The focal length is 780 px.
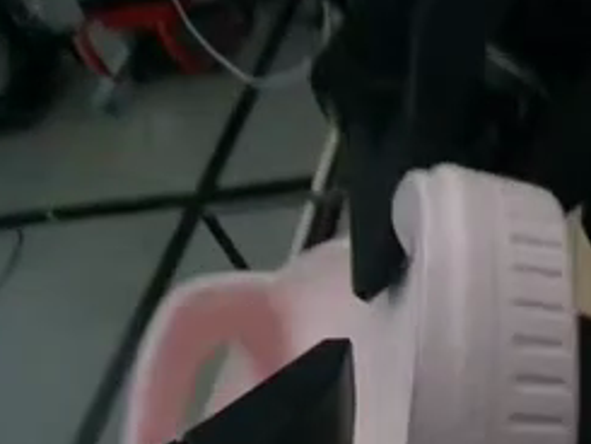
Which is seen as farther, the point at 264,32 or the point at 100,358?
the point at 264,32

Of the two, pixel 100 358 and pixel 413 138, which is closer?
pixel 413 138

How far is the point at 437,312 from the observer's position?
4.37 inches

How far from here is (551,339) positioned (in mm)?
111

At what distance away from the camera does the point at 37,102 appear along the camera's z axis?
3.40 meters

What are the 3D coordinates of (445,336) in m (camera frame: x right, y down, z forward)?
(0.021, 0.016, 0.110)

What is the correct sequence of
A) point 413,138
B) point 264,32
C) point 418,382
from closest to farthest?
point 418,382
point 413,138
point 264,32

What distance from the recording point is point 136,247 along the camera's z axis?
243.7 centimetres

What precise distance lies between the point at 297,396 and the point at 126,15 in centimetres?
305.1

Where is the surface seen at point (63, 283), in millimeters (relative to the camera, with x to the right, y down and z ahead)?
(-659, 183, 2455)

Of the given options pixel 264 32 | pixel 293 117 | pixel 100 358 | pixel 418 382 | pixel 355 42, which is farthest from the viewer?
pixel 264 32

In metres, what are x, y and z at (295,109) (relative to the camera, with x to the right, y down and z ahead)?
(0.011, -0.367, 2.624)

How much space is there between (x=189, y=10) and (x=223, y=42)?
6.27 inches

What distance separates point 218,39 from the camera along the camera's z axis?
304.8 cm

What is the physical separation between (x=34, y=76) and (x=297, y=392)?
11.617 feet

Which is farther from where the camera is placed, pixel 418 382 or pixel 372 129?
pixel 372 129

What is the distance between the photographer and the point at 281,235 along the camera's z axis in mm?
2206

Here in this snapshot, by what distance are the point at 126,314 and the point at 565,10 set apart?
2123 millimetres

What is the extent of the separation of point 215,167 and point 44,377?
80.8 cm

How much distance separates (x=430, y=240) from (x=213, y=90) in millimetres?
2863

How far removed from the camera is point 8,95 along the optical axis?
3293 mm

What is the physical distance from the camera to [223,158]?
2.60 metres

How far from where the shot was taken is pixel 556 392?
11.0 cm
